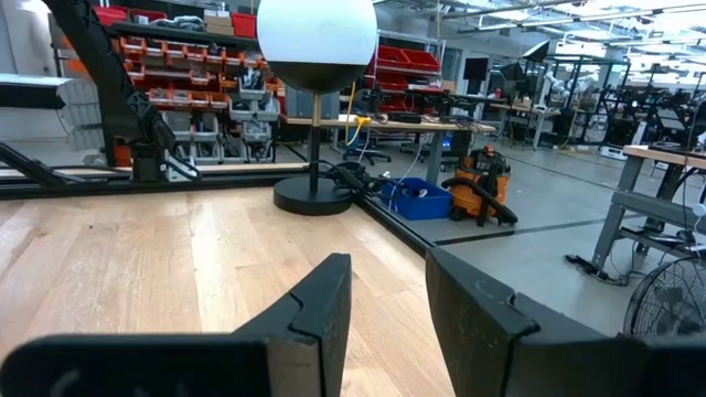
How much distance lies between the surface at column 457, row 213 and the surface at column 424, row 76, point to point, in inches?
About 70.1 in.
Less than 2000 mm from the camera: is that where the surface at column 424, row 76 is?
No.
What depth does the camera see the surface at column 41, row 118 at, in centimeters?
About 368.2 cm.
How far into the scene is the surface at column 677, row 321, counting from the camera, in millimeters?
About 1405 mm.
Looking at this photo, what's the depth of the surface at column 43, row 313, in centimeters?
About 33.8 cm.
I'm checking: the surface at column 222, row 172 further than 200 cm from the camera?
No.
